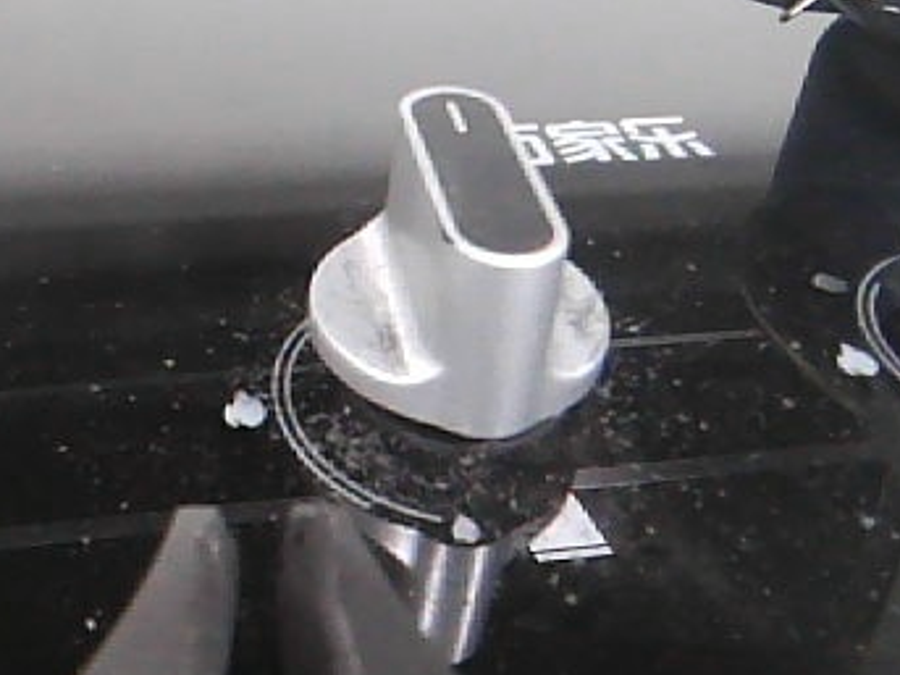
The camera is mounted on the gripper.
How wide does the silver knob at pixel column 460, row 300 measure, in m? A rough figure will do. Tell me briefly.
Roughly 0.04 metres.
How far does the silver knob at pixel column 460, row 300 lie from the point of view of this shot, in m? A rough figure will do. Tell me briefly.
Depth: 0.16 metres.
